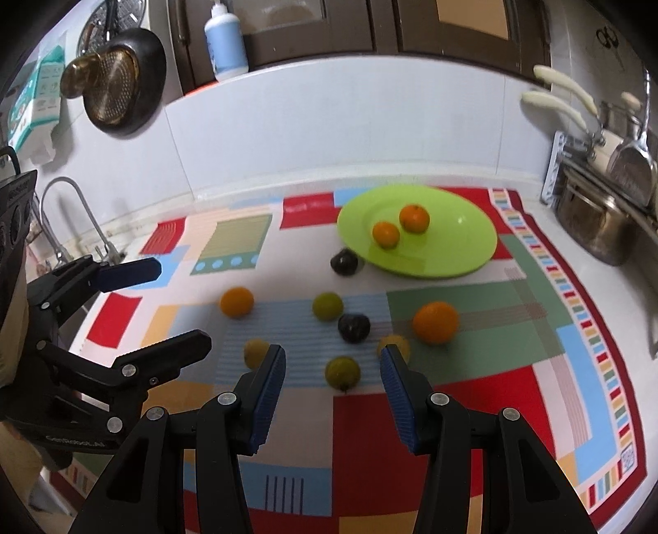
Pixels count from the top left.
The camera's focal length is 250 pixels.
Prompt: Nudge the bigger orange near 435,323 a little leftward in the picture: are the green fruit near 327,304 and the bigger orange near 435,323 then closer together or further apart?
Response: closer together

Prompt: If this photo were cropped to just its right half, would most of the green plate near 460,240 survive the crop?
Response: yes

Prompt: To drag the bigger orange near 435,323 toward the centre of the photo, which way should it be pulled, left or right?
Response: left

